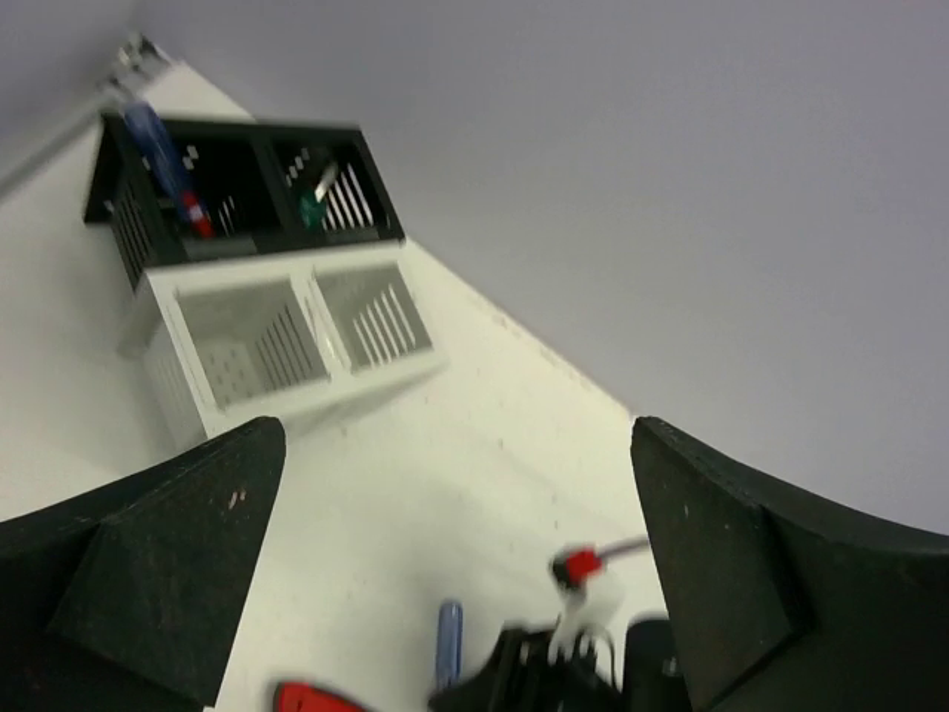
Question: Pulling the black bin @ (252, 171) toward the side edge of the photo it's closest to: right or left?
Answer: left

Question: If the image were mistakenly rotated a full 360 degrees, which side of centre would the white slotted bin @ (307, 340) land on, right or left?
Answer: left

